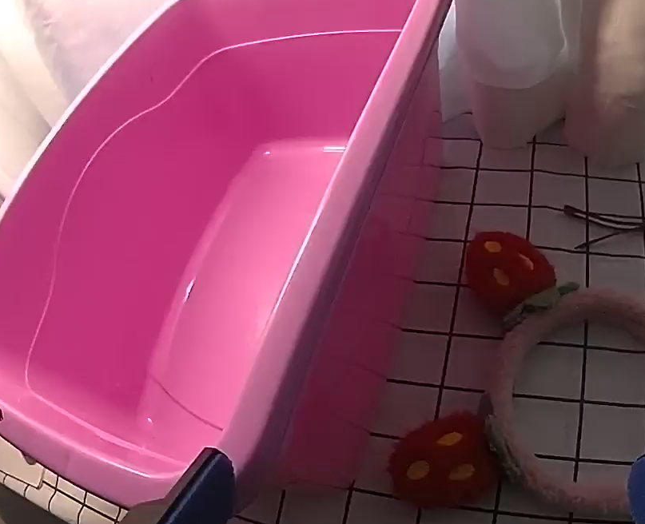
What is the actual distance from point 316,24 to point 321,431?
30.2 cm

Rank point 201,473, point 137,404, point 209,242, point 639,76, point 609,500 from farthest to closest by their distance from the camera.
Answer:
1. point 209,242
2. point 137,404
3. point 639,76
4. point 609,500
5. point 201,473

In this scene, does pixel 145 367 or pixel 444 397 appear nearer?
pixel 444 397

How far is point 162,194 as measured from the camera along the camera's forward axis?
40.0 cm

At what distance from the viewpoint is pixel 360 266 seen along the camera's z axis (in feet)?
0.773

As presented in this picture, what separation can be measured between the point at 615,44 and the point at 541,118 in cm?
11.2

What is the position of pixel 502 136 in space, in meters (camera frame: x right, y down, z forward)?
(0.151, -0.112, 0.397)

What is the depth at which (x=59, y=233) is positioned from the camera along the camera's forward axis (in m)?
0.315

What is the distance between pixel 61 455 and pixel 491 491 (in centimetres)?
24.0

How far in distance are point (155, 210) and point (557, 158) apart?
34.1 centimetres

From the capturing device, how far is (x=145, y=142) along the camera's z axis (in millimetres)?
378

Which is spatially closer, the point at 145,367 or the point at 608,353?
the point at 608,353

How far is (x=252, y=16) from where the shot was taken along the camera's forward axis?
0.376m

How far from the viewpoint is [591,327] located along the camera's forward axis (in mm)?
296

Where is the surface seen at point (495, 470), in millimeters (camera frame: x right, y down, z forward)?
(95, 118, 248)

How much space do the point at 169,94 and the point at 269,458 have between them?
1.127ft

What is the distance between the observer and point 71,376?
319 mm

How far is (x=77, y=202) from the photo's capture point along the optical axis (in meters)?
0.327

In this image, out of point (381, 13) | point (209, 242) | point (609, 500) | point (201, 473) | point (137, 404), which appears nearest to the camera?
point (201, 473)

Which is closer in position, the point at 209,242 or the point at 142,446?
the point at 142,446

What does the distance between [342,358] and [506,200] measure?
217 millimetres

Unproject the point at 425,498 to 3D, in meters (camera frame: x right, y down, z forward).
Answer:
(0.055, 0.135, 0.254)

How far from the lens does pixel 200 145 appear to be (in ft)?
1.416
